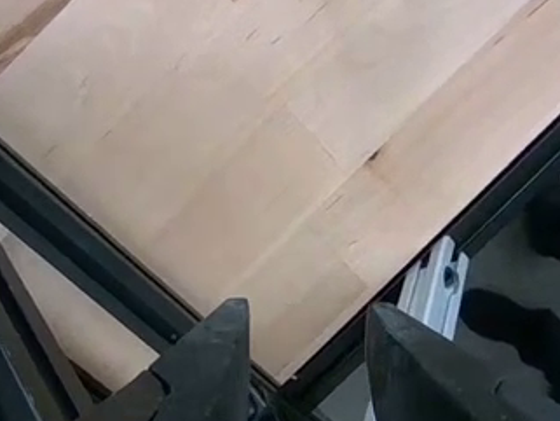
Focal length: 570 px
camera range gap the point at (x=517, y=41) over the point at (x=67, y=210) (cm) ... 3.5
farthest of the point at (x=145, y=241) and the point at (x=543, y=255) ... point at (x=543, y=255)
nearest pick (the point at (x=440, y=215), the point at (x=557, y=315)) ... point at (x=440, y=215)
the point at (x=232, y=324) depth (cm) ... 9.0
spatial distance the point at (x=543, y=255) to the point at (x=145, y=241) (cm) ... 115.0
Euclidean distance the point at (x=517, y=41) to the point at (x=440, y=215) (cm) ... 8.6
